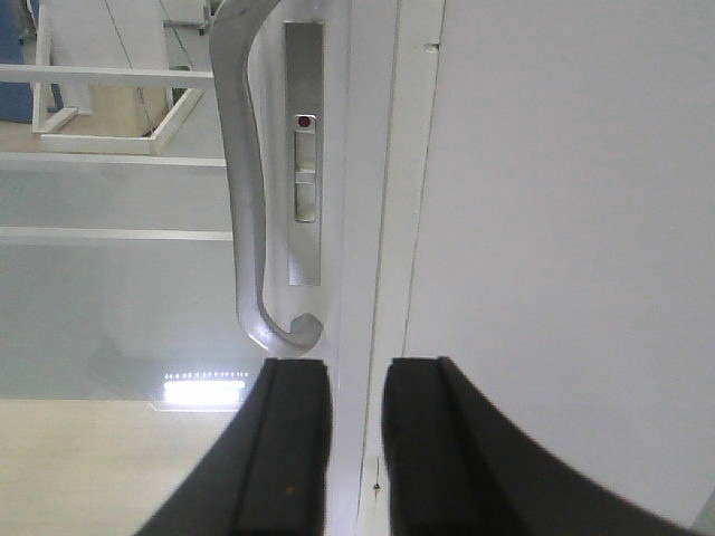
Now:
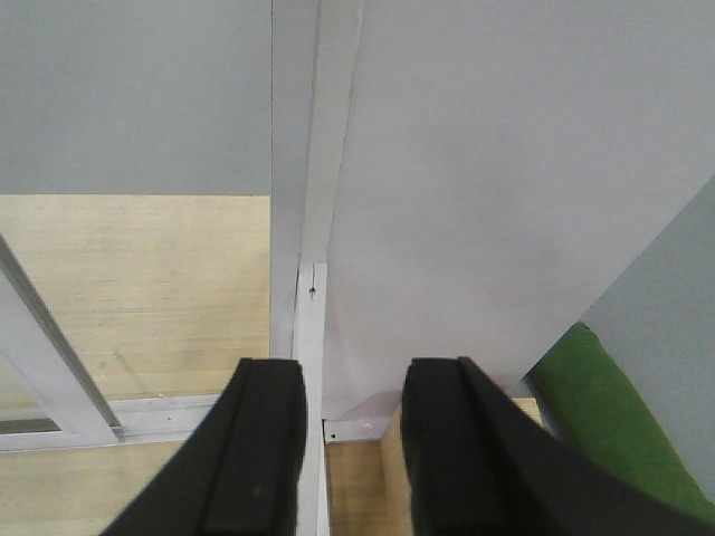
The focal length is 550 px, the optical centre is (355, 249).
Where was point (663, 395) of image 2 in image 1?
out of view
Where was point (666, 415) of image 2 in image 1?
out of view
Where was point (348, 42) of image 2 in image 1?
[412, 223]
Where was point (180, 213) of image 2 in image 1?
hidden
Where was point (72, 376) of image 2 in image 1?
out of view
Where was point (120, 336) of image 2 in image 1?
out of view
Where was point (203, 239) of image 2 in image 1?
hidden
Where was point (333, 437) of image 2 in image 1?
out of view
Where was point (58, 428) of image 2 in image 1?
out of view
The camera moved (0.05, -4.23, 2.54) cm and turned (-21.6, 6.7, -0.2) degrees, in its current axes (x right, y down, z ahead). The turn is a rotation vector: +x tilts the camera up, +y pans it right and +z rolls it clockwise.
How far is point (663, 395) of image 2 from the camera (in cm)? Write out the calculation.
Same point in image 1: out of view, so can't triangulate
Depth by eye ≈ 119.0 cm
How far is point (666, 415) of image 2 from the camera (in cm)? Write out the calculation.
Same point in image 1: out of view, so can't triangulate
Depth by eye ≈ 116.2 cm
